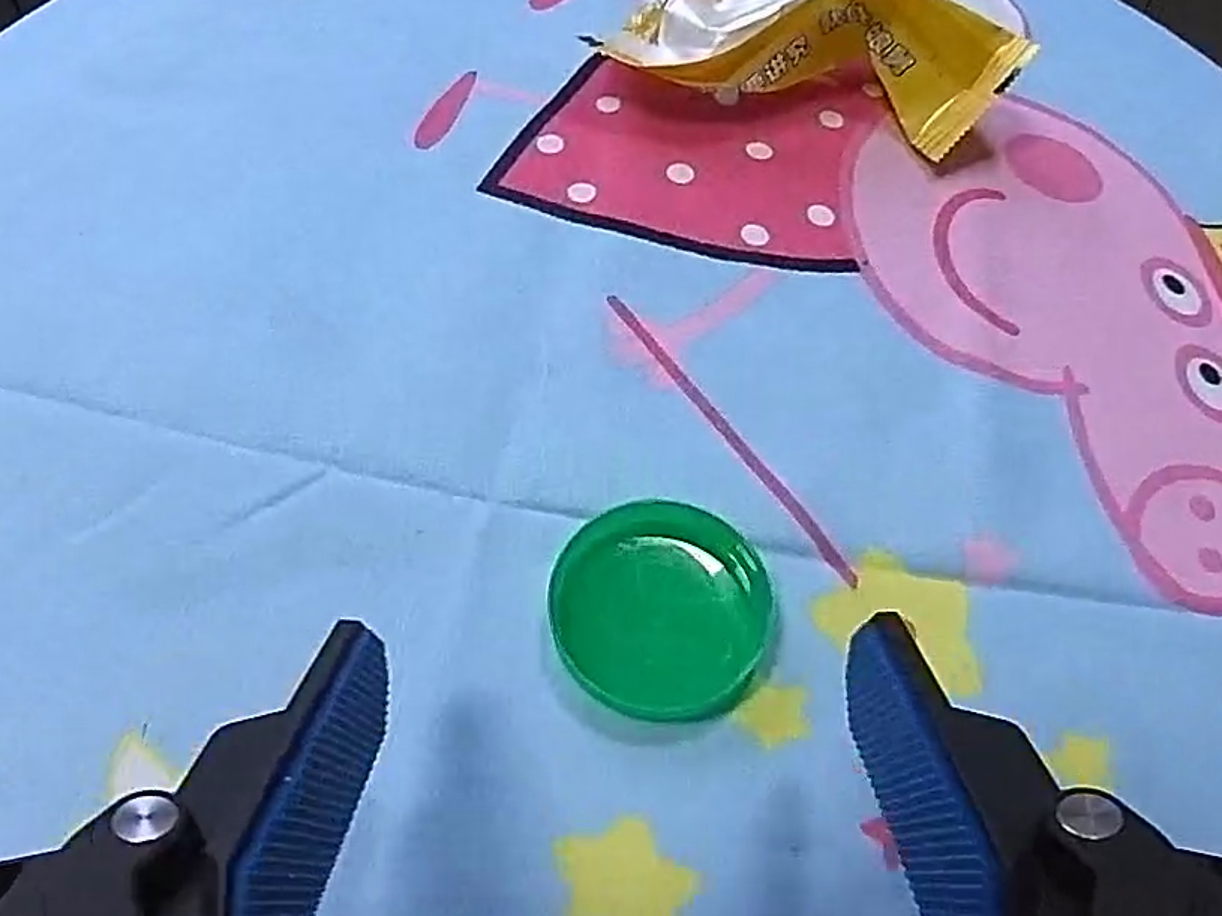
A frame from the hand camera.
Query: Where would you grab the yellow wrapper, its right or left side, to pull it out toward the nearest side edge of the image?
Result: Right.
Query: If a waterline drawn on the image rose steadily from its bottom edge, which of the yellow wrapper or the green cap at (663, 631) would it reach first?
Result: The green cap.
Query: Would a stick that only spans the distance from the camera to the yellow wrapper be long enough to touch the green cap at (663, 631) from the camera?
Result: Yes.
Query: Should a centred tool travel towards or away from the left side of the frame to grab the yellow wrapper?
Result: Away from.
